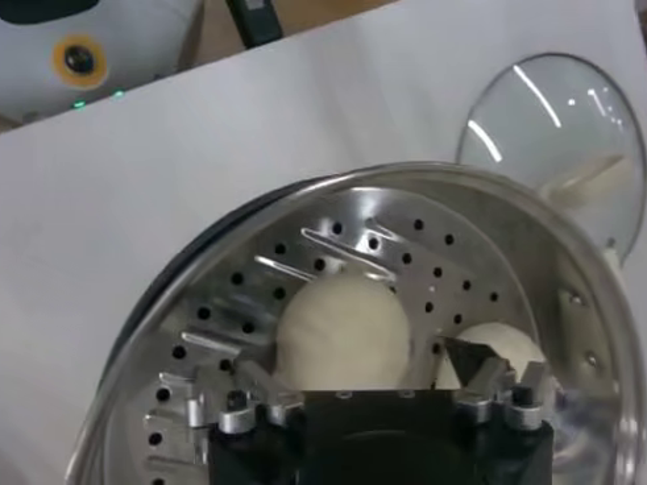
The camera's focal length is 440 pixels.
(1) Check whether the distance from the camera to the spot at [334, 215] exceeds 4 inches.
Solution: Yes.
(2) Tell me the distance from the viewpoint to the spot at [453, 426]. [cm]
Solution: Approx. 14 centimeters.
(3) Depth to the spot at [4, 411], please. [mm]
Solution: Approx. 331 millimeters.
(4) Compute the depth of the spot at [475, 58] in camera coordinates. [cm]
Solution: Approx. 45 centimeters.
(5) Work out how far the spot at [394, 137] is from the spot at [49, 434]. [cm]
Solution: Approx. 38 centimeters.
